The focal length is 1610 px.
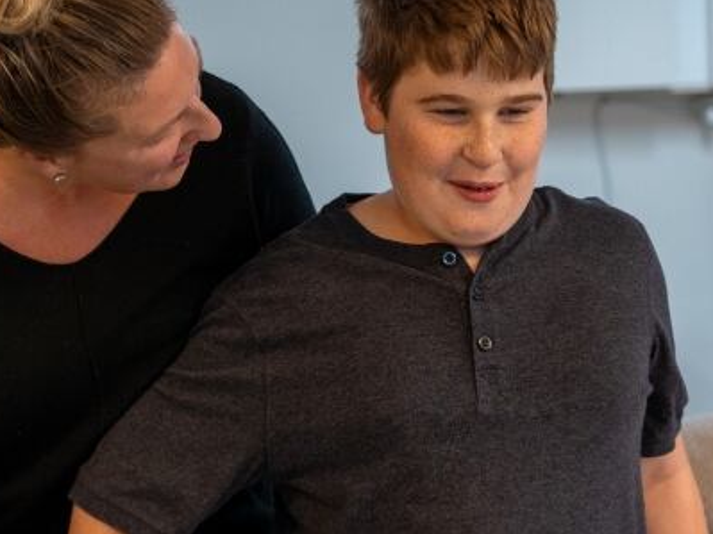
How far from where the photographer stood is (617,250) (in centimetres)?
119

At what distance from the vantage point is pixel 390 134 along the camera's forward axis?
3.71 ft

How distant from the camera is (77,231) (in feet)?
3.87

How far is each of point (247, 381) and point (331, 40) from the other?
3.40m

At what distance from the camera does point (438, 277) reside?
113 centimetres

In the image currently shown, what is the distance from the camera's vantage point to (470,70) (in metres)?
1.09

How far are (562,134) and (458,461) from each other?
3603 mm

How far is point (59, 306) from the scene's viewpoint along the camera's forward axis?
117 centimetres

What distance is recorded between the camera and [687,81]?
446cm

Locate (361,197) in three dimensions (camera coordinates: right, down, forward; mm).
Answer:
(4, -53, 1217)

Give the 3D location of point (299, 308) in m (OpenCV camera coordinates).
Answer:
(-0.04, 0.03, 1.11)

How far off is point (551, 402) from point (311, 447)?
6.6 inches

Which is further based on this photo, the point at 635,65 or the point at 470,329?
the point at 635,65

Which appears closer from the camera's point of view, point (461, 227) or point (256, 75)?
point (461, 227)

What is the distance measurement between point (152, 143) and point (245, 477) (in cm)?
24

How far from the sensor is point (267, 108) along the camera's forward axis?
14.6 feet

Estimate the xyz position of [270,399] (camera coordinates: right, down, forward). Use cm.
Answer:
(-6, 9, 110)

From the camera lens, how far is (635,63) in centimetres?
442

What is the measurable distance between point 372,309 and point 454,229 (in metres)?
0.08

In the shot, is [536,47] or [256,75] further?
[256,75]

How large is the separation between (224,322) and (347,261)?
97 millimetres
